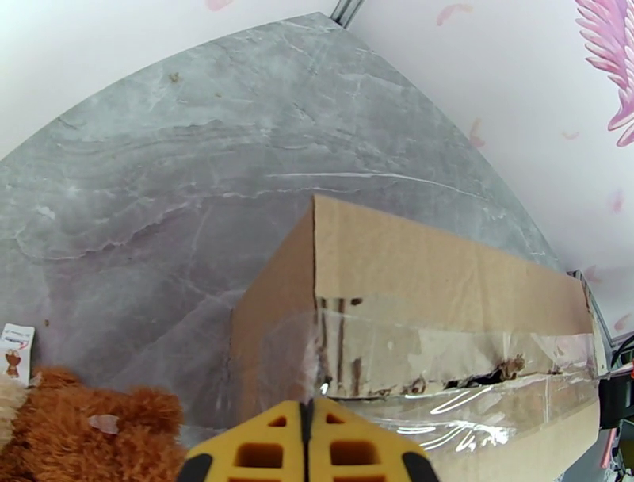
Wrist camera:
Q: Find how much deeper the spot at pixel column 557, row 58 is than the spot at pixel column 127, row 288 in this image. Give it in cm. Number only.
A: 12.5
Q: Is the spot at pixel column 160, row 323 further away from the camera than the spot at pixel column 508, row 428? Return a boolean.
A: true
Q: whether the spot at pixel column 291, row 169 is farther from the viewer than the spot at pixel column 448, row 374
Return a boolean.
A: true
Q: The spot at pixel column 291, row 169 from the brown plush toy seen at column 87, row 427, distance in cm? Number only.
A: 27.9
